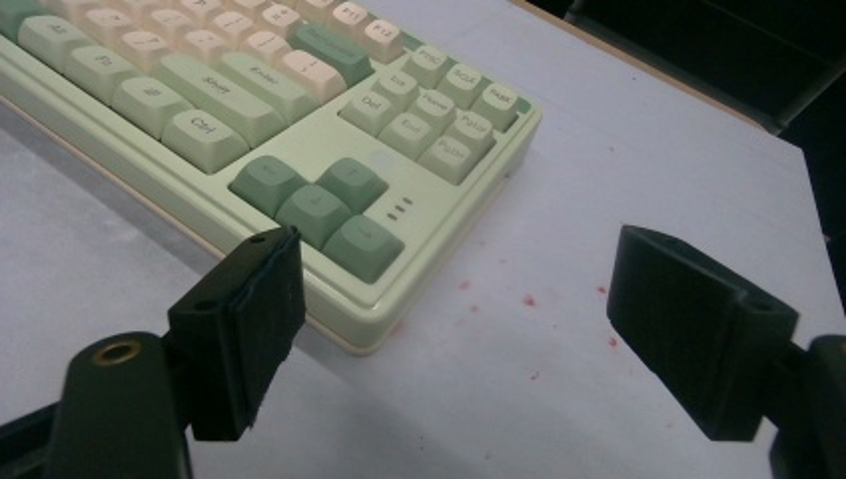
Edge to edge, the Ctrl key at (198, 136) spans 2 centimetres.
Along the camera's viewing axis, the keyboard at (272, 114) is 16 centimetres out.
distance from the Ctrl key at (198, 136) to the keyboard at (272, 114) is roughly 3 centimetres
